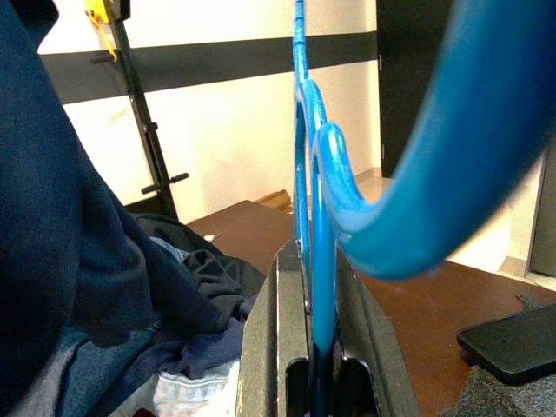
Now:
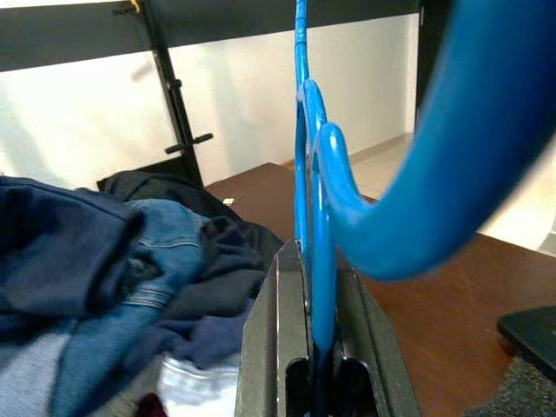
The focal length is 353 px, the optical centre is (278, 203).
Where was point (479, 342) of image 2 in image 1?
[442, 355]
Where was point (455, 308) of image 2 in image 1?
[421, 327]
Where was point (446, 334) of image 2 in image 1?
[414, 350]
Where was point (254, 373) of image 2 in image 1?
on the gripper
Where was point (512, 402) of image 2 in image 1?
[471, 405]
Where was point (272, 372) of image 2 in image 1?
on the gripper
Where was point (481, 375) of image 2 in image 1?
[445, 384]
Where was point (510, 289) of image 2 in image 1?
[467, 307]
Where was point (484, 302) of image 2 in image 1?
[446, 320]
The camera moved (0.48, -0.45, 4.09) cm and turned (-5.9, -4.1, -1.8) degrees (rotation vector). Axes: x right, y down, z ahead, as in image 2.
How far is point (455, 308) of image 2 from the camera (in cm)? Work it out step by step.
In image 1: (421, 327)
Lens distortion: small
With the camera's turn undone = (421, 327) rotated by (5.9, 4.1, 1.8) degrees = (443, 295)
Shift in y = 295 - 308 = -13 px
Pixels from centre = 295 - 203 = 92 px
Depth = (focal length × move down - pixels from centre × move ahead) / shift = (353 × (-0.45) - 92 × 4.09) / (-13) = (-158.85 - 376.28) / (-13) = -535.13 / (-13) = 41.2 cm
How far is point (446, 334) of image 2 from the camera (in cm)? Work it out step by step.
In image 1: (414, 350)
Lens distortion: small
With the camera's turn undone = (414, 350) rotated by (5.9, 4.1, 1.8) degrees = (434, 317)
Shift in y = 317 - 334 = -17 px
Pixels from centre = 317 - 203 = 114 px
Depth = (focal length × move down - pixels from centre × move ahead) / shift = (353 × (-0.45) - 114 × 4.09) / (-17) = (-158.85 - 466.26) / (-17) = -625.11 / (-17) = 36.8 cm
